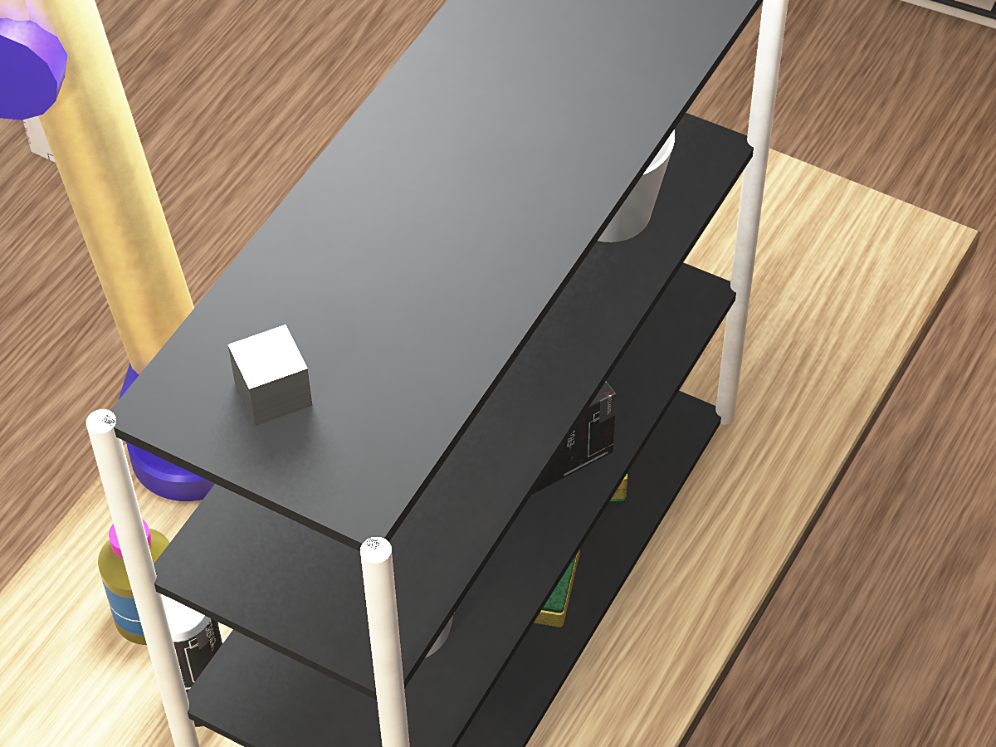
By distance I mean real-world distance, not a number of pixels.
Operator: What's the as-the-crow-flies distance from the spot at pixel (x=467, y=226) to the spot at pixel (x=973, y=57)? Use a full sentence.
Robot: The direct distance between the spot at pixel (x=467, y=226) and the spot at pixel (x=973, y=57) works out to 7.5 feet.
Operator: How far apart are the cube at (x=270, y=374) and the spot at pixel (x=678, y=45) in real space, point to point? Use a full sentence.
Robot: A string stretched from the cube at (x=270, y=374) to the spot at pixel (x=678, y=45) would measure 1.2 feet.
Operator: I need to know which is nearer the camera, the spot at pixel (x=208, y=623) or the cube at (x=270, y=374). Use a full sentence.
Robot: When the spot at pixel (x=208, y=623) and the cube at (x=270, y=374) are compared by distance to the camera, the closer is the cube at (x=270, y=374).
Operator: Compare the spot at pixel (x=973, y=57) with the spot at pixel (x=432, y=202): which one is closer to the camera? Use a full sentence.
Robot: Of the spot at pixel (x=973, y=57) and the spot at pixel (x=432, y=202), the one in front from the camera's view is the spot at pixel (x=432, y=202).
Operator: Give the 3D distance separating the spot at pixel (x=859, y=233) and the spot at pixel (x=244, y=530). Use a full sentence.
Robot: distance from the spot at pixel (x=859, y=233) to the spot at pixel (x=244, y=530) is roughly 2.6 feet
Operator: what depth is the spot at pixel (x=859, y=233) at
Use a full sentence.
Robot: From where the picture was taken, the spot at pixel (x=859, y=233) is about 6.3 feet away.
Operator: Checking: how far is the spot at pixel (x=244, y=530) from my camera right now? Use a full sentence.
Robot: Seen from the camera, the spot at pixel (x=244, y=530) lies at a depth of 4.4 feet.
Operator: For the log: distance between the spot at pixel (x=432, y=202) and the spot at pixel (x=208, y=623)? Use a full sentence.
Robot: Between the spot at pixel (x=432, y=202) and the spot at pixel (x=208, y=623), the distance is 1.3 feet.
